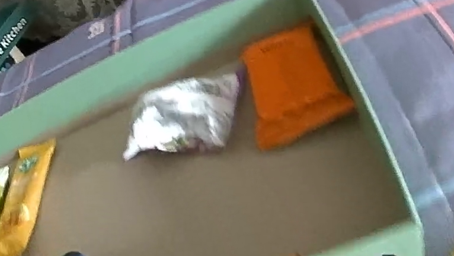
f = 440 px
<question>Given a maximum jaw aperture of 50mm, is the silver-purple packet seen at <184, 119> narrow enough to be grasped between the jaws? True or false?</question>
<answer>false</answer>
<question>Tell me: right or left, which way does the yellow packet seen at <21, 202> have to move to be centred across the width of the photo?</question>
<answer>right</answer>
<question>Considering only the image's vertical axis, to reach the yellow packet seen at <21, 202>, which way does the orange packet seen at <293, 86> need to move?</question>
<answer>down</answer>
